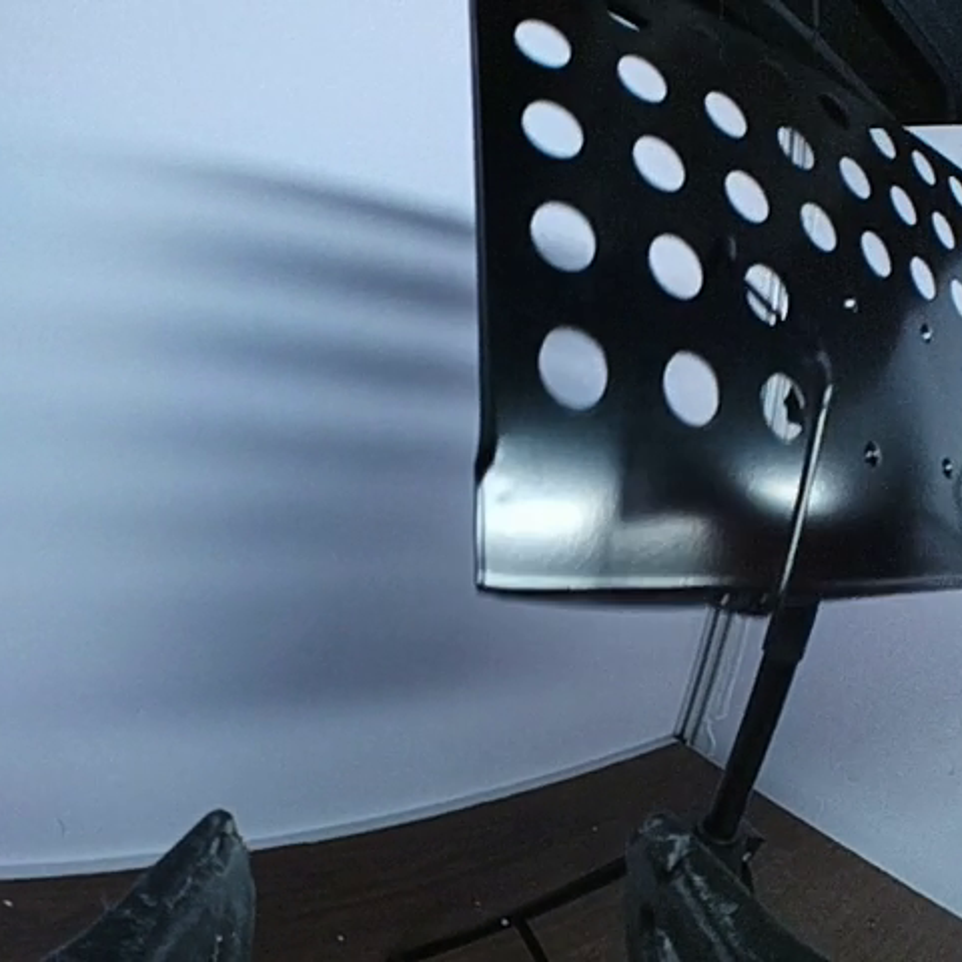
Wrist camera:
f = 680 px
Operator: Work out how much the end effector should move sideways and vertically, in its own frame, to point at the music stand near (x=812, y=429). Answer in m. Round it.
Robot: Right: 0.13 m / up: 0.02 m
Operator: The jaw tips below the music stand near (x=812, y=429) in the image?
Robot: Yes
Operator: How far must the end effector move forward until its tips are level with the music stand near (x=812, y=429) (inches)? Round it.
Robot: 6 in
